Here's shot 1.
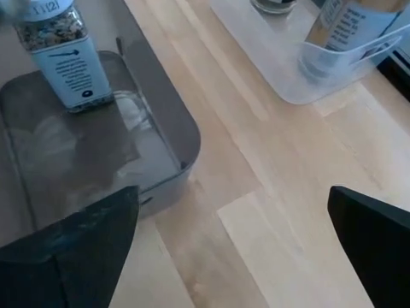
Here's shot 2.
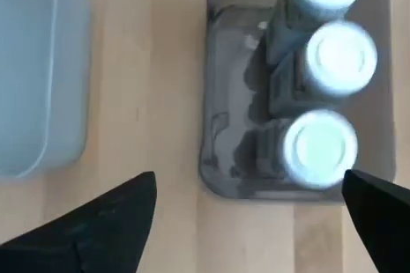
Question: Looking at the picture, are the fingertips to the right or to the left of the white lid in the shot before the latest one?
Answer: Right

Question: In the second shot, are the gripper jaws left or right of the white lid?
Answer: Left

